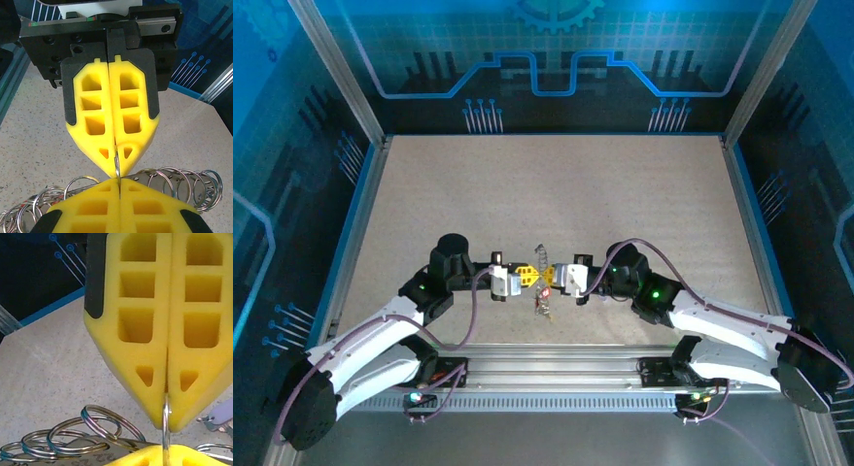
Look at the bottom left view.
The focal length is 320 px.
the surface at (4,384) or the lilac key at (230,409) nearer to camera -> The lilac key at (230,409).
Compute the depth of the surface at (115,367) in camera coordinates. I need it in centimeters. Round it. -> About 9 cm.
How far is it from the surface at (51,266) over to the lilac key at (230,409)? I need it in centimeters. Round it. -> About 62 cm.
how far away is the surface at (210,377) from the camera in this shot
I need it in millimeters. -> About 87 mm.
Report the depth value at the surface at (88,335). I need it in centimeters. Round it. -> About 62 cm.
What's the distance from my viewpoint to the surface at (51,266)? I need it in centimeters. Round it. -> About 81 cm.
